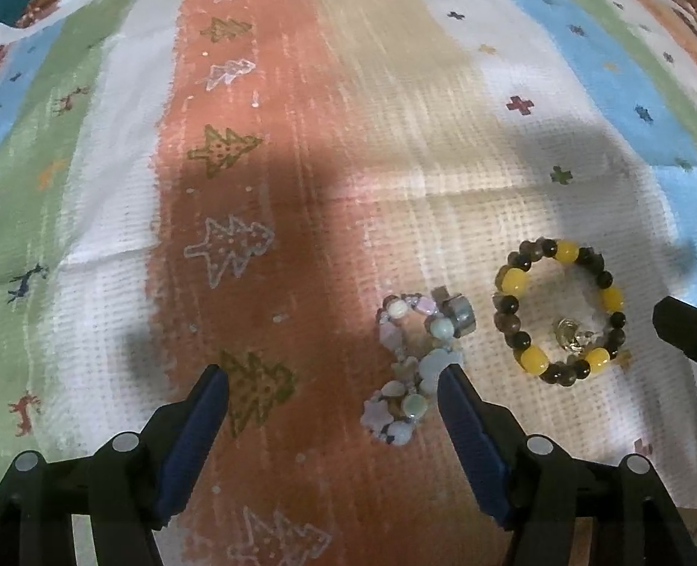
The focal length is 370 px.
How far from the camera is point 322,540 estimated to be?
0.127 m

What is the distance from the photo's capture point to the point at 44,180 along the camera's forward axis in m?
0.188

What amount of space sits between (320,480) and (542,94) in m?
0.275

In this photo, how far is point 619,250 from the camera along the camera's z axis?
0.176m

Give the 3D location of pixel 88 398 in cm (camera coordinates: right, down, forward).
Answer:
(-12.8, 5.8, 14.4)

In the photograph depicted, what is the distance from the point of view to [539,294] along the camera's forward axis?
0.555ft

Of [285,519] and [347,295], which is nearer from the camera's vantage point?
[285,519]

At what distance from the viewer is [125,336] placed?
15.4 cm

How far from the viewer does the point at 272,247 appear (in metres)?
0.172

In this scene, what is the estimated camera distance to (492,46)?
231 mm

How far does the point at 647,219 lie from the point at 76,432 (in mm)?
354

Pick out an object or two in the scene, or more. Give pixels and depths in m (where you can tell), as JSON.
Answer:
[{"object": "striped cloth", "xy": [265, 122], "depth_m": 0.198}, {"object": "grey metal ring", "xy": [459, 314]}, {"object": "pale pastel bead bracelet", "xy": [410, 369]}]

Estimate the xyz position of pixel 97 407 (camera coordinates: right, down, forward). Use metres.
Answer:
(-0.121, 0.061, 0.142)

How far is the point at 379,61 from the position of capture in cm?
21.9

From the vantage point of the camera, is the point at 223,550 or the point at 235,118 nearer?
the point at 223,550

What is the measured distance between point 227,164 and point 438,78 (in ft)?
0.483

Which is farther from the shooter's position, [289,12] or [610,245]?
[289,12]

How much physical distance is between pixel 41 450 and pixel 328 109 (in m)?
0.258
